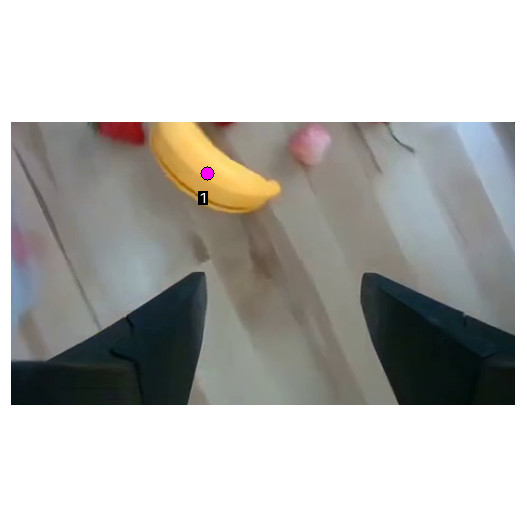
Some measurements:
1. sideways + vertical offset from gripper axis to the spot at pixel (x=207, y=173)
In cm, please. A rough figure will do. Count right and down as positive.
[-4, -1]
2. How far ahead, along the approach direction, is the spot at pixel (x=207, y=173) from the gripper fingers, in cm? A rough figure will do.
12
